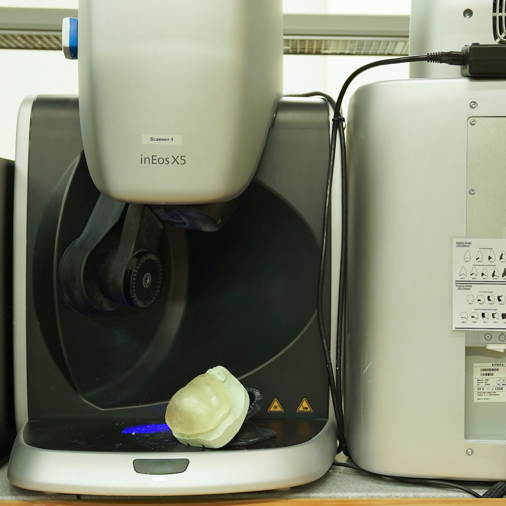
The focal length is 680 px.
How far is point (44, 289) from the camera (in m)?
0.845
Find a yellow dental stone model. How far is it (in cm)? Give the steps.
Pixel: (208, 409)
Opposite edges: (175, 437), (240, 382)
Span in the image = √((240 - 175)² + (437 - 382)²) = 85 px
Physical span ≈ 9.3 cm
Distance from the camera = focal length × physical span / span in the image = 680 × 9.3 / 85 = 74.4 cm
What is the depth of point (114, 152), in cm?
69.9
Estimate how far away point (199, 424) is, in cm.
73.1
